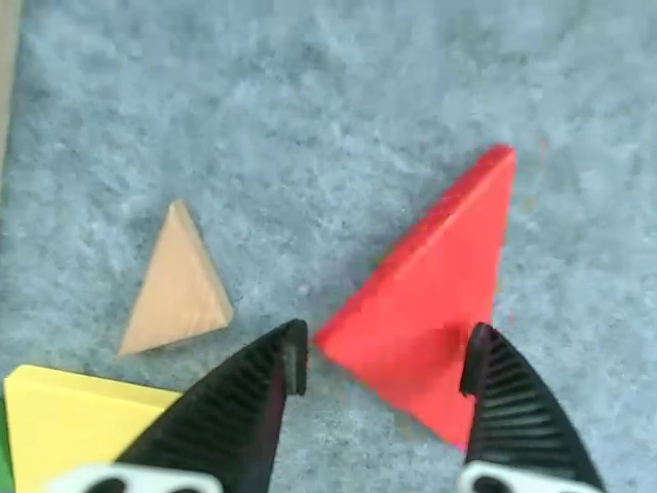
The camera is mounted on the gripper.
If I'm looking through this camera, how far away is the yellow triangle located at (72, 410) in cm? 13.8
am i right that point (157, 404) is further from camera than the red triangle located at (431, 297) Yep.
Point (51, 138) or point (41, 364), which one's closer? point (51, 138)
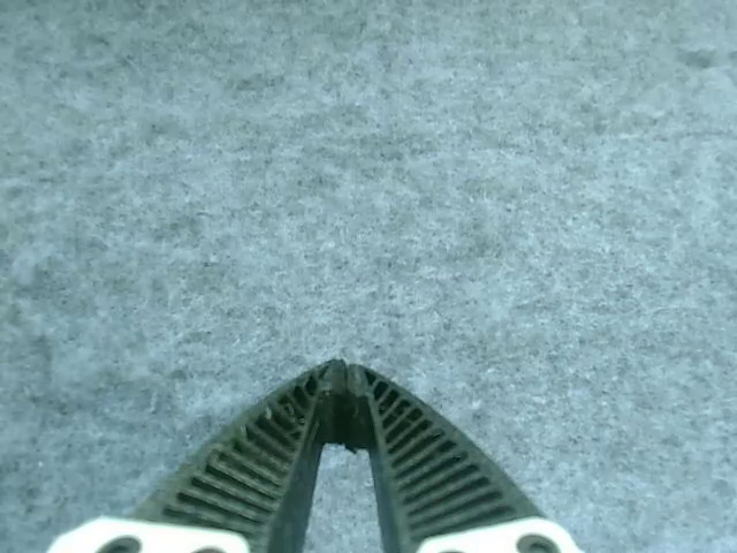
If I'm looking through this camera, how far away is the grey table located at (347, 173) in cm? 18.2
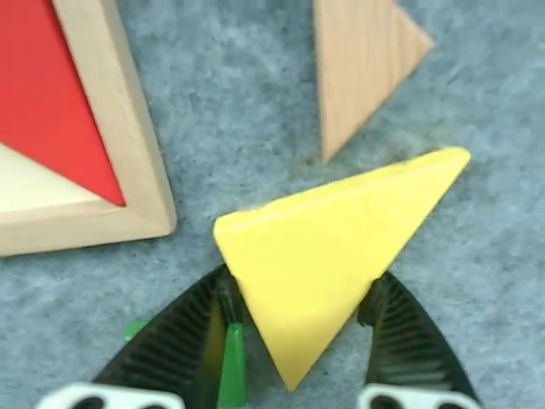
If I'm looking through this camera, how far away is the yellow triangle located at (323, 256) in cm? 10.4
